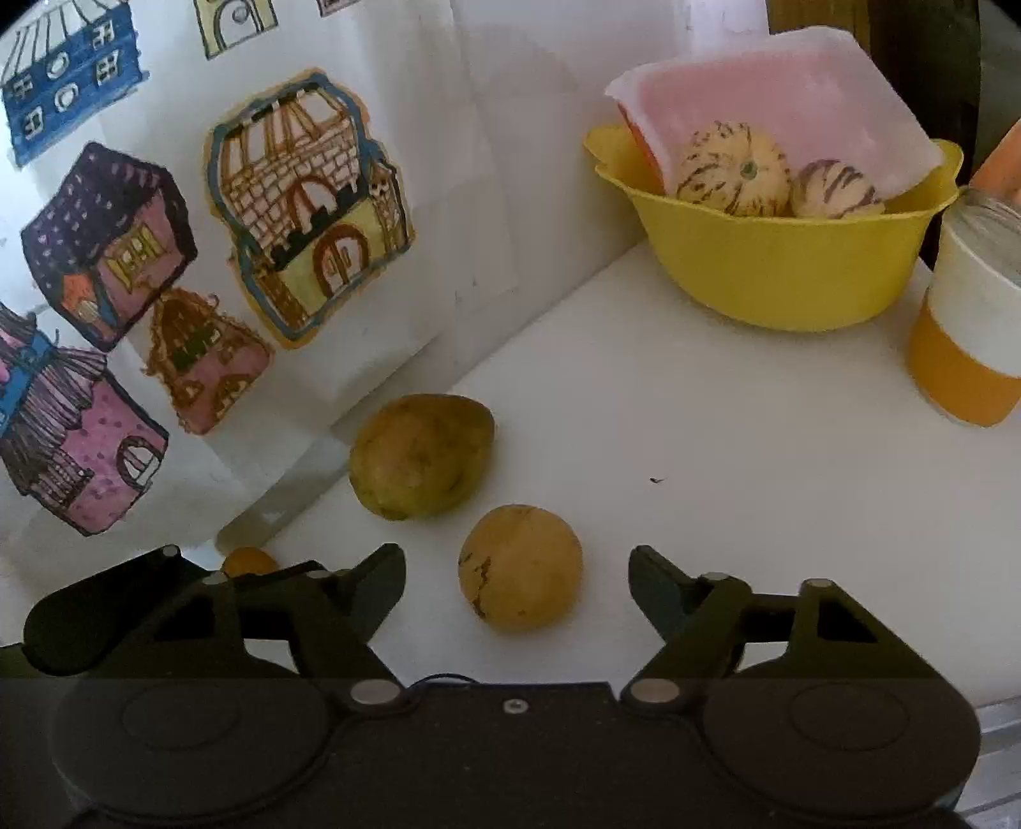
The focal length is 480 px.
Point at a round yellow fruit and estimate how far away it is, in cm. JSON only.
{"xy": [519, 565], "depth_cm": 15.6}
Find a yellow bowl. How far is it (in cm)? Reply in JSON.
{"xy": [789, 275], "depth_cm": 17.9}
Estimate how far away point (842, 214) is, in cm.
14.5
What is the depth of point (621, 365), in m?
0.249
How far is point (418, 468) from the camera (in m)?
0.184
